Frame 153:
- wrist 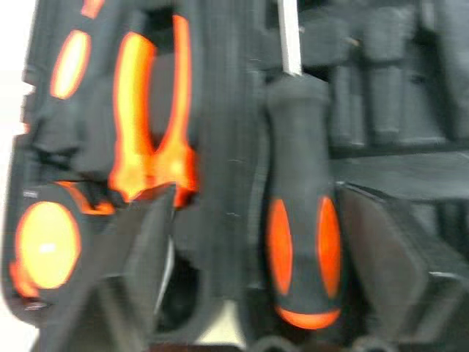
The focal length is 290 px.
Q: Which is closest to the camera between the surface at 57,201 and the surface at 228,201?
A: The surface at 228,201
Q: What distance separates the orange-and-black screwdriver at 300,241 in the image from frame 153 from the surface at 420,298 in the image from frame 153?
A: 4 centimeters
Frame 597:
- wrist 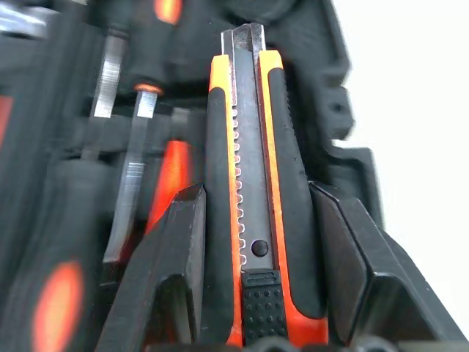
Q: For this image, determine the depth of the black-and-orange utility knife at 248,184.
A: 9 centimeters
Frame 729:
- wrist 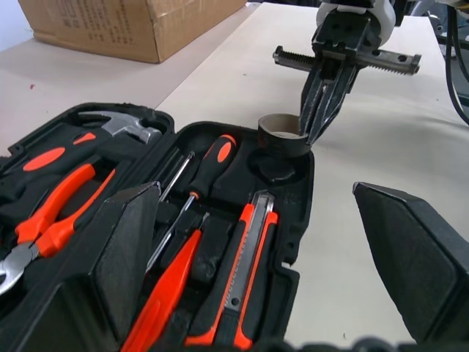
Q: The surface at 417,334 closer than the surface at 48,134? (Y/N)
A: Y
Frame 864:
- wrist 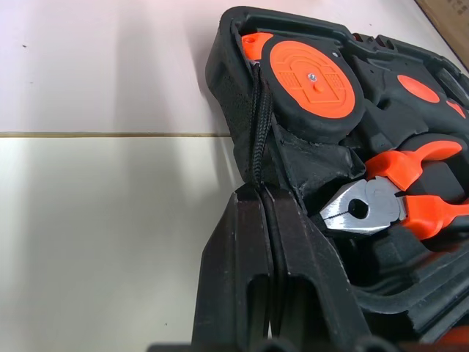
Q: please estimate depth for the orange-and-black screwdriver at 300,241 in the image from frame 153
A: 9 centimeters
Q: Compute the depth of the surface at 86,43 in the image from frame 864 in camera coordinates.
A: 12 centimeters
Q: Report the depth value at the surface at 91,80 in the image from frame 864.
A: 12 centimeters
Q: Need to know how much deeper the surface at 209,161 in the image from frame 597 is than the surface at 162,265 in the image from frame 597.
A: 3 centimeters
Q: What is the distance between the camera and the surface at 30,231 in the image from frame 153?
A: 14 centimeters
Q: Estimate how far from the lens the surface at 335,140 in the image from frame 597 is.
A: 11 centimeters
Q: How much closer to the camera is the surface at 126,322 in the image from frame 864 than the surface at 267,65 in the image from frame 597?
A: 2 centimeters
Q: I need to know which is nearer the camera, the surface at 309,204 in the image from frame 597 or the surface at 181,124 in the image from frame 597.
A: The surface at 309,204 in the image from frame 597
